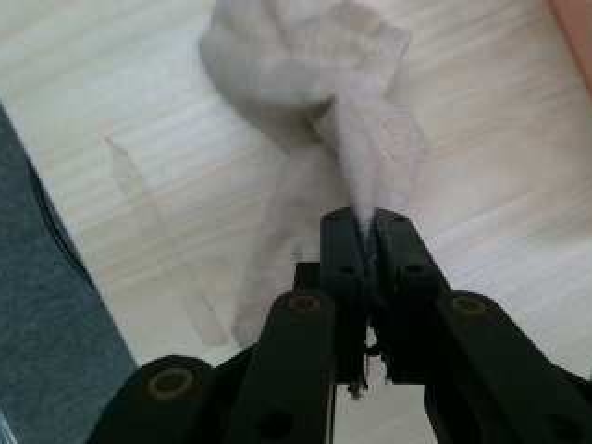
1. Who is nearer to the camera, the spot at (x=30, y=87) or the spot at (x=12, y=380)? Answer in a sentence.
Of the spot at (x=30, y=87) and the spot at (x=12, y=380), the one in front from the camera's view is the spot at (x=30, y=87).
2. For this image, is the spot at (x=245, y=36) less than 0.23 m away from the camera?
yes
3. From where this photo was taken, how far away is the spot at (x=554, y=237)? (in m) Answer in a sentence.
The camera depth at the spot at (x=554, y=237) is 0.155 m.
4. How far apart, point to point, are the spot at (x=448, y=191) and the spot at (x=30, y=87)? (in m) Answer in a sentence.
From the spot at (x=448, y=191) to the spot at (x=30, y=87) it is 0.165 m.
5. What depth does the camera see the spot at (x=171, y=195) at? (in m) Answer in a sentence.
The z-distance from the camera to the spot at (x=171, y=195) is 0.160 m.
